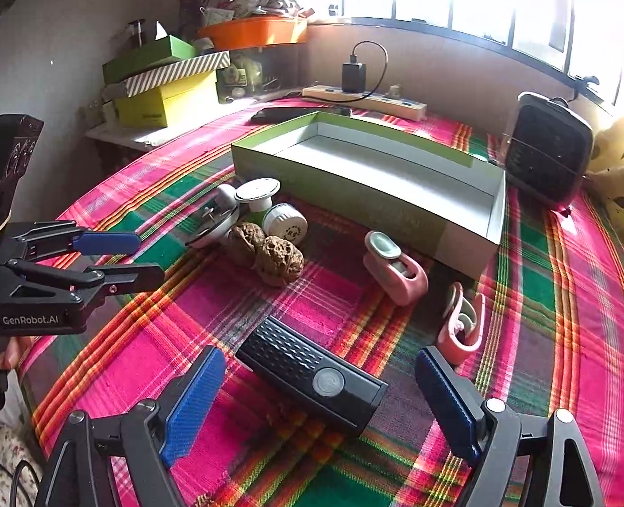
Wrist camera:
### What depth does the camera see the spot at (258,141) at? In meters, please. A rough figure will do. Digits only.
0.27

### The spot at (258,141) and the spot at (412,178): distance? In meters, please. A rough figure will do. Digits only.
0.16

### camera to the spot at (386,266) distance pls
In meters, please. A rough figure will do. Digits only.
0.15

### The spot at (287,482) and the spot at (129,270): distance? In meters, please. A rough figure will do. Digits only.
0.14

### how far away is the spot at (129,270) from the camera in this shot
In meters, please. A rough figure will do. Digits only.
0.14

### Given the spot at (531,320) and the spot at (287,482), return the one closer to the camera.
spot at (287,482)

